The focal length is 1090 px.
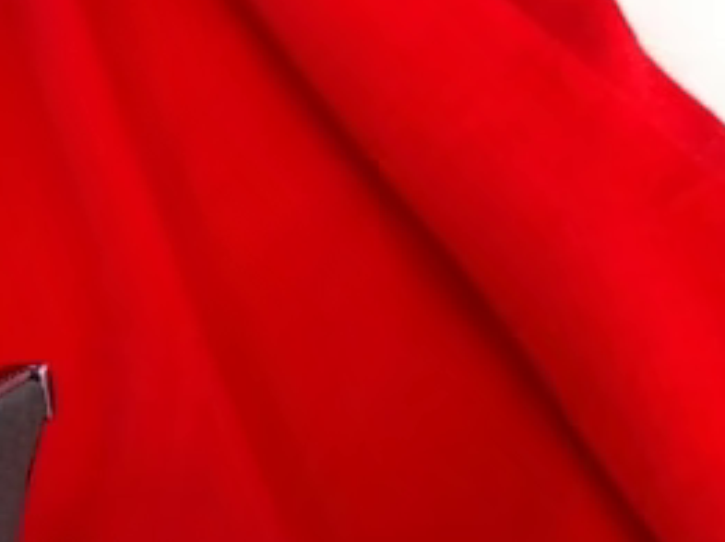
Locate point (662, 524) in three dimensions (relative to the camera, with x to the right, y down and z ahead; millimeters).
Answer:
(33, 28, 118)

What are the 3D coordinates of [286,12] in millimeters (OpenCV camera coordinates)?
(-13, -43, 184)

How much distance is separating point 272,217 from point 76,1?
0.213 feet

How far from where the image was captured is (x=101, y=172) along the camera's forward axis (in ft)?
0.537

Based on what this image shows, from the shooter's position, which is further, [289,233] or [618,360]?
[289,233]

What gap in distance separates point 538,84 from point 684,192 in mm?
30

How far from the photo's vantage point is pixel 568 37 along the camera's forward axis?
17.2cm

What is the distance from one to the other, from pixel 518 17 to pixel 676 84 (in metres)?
0.027

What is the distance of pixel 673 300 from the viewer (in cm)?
13.3

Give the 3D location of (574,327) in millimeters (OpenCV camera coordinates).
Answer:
(26, 7, 134)

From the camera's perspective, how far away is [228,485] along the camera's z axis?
0.130m

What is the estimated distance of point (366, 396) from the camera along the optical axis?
0.449 feet

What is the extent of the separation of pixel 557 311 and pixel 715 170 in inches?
1.25

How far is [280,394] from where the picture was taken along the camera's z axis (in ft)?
0.456

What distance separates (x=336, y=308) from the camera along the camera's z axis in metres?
0.147

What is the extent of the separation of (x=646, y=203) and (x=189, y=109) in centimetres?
7.5

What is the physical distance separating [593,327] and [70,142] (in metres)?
0.086

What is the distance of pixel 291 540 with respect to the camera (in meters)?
0.126

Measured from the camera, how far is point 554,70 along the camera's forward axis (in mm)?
164

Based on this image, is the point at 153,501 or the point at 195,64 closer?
the point at 153,501
